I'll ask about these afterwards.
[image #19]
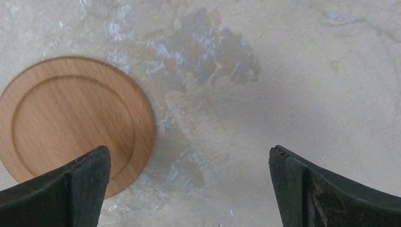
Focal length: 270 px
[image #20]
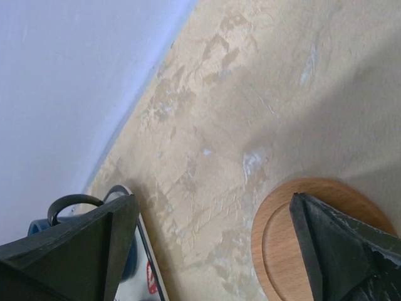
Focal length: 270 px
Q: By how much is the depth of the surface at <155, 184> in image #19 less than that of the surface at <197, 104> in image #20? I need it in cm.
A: 4.7
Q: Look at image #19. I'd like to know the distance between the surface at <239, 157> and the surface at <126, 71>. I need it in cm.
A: 9.3
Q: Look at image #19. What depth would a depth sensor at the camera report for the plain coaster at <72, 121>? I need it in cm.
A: 15.9
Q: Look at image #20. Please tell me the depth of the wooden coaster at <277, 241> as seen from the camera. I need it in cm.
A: 16.1
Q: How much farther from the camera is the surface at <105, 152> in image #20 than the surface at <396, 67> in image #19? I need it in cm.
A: 18.6
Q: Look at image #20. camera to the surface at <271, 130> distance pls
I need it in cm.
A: 16.9
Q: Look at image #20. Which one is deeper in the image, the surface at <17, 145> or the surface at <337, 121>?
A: surface at <17, 145>
